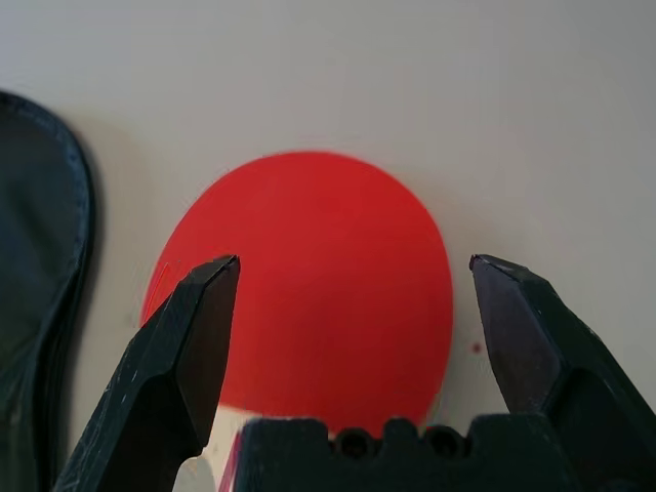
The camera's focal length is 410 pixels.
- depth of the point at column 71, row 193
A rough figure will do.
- 23 cm.
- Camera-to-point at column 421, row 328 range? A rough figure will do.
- 18 cm.
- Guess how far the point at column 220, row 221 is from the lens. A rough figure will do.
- 21 cm.
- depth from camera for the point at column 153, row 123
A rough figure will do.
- 26 cm.
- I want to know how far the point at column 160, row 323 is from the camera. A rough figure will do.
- 9 cm.
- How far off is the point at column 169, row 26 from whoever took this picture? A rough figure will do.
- 30 cm.
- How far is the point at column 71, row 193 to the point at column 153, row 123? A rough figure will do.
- 7 cm.
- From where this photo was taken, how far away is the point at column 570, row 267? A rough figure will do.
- 22 cm.
